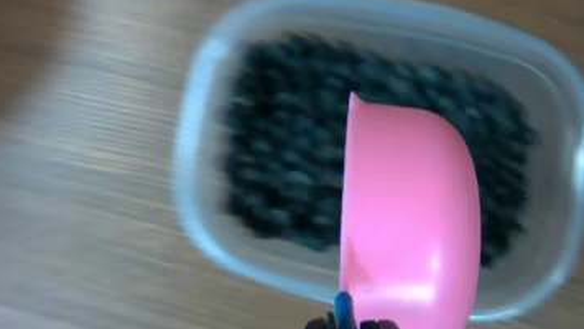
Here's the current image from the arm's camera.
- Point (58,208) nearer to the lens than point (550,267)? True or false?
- False.
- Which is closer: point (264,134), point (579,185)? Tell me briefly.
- Between point (264,134) and point (579,185), the one more in the foreground is point (579,185).
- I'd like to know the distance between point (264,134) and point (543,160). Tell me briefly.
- Going straight from point (264,134) to point (543,160) covers 12.5 cm.
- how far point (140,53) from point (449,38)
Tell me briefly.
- The distance from point (140,53) to point (449,38) is 16.6 cm.
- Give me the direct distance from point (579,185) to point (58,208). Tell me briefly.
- The actual distance between point (579,185) and point (58,208) is close to 25.7 cm.
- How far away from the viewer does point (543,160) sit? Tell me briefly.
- The z-distance from the camera to point (543,160) is 22.9 cm.
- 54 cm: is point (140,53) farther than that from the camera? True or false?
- False.
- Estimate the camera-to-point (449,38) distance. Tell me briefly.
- The camera is separated from point (449,38) by 20.7 cm.
